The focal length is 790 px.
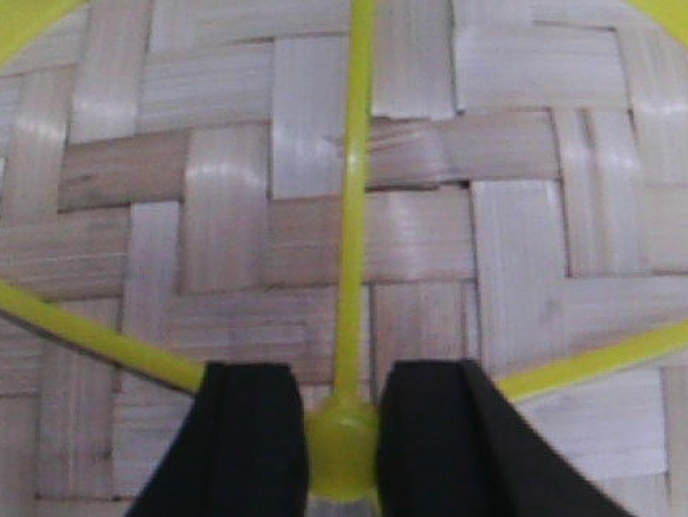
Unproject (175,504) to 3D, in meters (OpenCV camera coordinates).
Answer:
(-0.018, 0.026, 0.085)

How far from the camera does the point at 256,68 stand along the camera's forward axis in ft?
0.477

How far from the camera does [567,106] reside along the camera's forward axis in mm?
146

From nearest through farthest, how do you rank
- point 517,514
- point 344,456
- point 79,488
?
1. point 517,514
2. point 344,456
3. point 79,488

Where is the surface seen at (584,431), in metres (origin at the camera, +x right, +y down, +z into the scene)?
(0.041, 0.029, 0.138)

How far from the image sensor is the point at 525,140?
14.4cm

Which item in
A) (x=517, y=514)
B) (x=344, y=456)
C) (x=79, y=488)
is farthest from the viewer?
(x=79, y=488)

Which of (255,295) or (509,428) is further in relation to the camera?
(255,295)

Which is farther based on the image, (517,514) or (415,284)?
(415,284)

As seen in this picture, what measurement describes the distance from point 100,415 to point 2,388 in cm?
1.9

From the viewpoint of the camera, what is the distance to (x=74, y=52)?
0.151 metres

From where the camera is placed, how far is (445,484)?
3.65 inches

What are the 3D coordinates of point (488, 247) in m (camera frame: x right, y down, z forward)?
(0.026, -0.002, 0.141)

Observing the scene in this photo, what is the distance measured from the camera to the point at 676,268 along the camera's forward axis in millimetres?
144

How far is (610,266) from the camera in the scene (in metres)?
0.142

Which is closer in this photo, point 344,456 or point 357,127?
point 344,456

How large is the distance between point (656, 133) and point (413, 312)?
0.190 feet

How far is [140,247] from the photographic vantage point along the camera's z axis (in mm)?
141

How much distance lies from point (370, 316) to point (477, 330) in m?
0.019

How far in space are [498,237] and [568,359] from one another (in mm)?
24

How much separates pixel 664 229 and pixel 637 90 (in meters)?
0.027

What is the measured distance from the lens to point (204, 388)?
0.105m

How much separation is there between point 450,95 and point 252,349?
5.8 centimetres
